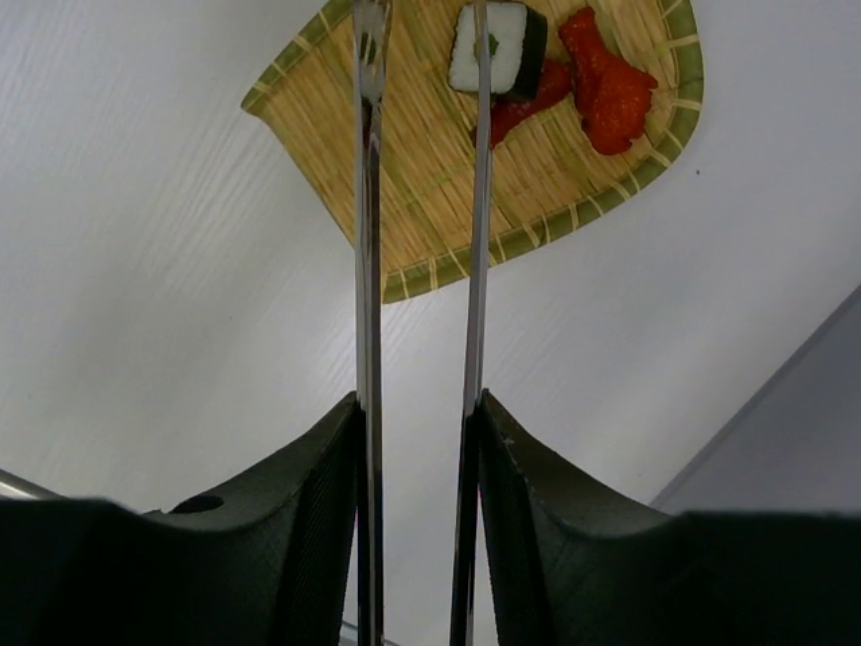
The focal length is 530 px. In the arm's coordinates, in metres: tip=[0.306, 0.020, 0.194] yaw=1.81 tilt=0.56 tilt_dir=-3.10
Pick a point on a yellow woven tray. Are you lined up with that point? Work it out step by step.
Yellow woven tray: pixel (444, 175)
Where the gripper would land: (385, 275)
Offset right in the image: about 0.034 m
Offset up in the image: about 0.054 m
Image right, in the arm's axes = (cos(yaw), sin(yaw)) = (cos(1.81), sin(1.81)) = (-0.237, 0.972)
Image up, in the arm's axes = (-sin(yaw), cos(yaw)) = (-0.972, -0.237)
Move = offset right * image right + offset up * image up = 0.034 * (-0.237, 0.972) + 0.054 * (-0.972, -0.237) = (-0.061, 0.020) m
Target = tip + move = (0.306, 0.020) + (-0.061, 0.020) = (0.245, 0.040) m
Length of the move = sqrt((-0.061)^2 + 0.020^2) = 0.064 m
Lined up (within 0.02 m)? 0.064 >= 0.02, so no
